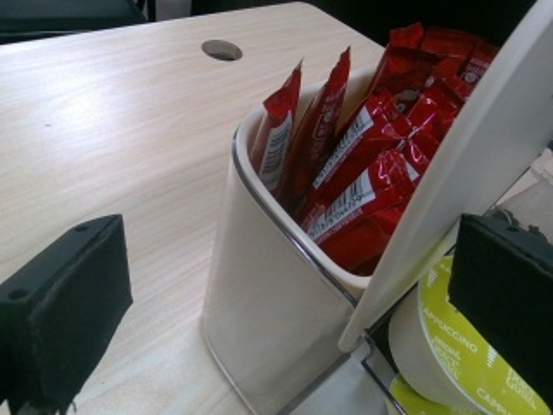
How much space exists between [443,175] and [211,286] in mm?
134

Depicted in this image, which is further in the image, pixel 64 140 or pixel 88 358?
pixel 64 140

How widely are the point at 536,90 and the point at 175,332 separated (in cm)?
19.7

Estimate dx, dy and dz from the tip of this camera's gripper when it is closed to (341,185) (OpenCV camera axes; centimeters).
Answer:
(2.2, -1.6, 2.7)

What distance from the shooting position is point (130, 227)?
250mm

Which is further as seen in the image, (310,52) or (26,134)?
(310,52)

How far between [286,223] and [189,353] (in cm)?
13.6

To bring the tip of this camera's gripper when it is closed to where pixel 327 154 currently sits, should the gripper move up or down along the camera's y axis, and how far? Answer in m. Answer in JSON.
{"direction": "up", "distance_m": 0.028}

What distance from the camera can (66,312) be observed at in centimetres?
6.4

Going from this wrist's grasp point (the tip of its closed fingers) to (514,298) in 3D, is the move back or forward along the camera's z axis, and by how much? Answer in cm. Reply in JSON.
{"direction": "back", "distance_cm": 3.9}

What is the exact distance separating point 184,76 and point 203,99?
41mm

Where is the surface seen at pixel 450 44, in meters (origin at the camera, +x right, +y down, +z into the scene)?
(0.081, -0.077, 0.181)

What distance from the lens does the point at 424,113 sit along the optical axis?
0.159 meters

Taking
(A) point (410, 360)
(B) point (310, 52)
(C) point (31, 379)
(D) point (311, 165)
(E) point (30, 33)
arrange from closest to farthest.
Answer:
(C) point (31, 379), (A) point (410, 360), (D) point (311, 165), (B) point (310, 52), (E) point (30, 33)

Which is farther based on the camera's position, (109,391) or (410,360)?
(109,391)

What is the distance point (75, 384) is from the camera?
0.068 meters

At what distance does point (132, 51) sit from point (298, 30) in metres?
0.248

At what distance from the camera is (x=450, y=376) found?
0.371ft

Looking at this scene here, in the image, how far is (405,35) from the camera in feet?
0.554

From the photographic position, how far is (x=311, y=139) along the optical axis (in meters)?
0.140

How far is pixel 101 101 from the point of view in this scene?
326 millimetres

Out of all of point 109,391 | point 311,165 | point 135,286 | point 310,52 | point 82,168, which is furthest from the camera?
point 310,52

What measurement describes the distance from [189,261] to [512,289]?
0.199 meters

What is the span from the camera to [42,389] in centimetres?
5.8

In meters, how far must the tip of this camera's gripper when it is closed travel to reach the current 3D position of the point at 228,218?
0.029

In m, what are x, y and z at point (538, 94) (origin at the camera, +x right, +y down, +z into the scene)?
(0.056, -0.024, 0.084)

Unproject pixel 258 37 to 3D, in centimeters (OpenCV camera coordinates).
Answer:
(-2.4, -22.2, 48.8)
